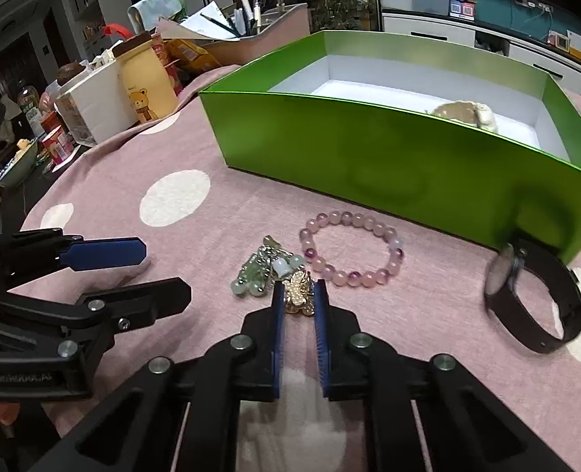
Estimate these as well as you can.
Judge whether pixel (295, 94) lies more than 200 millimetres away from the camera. No
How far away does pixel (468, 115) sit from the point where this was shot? Roughly 18.7 centimetres
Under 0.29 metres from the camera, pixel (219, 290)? Yes
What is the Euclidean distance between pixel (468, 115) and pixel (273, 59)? Roughly 19.0 centimetres
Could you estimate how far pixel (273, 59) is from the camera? Roughly 22.1 centimetres
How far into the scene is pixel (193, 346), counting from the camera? Roughly 13.4 centimetres
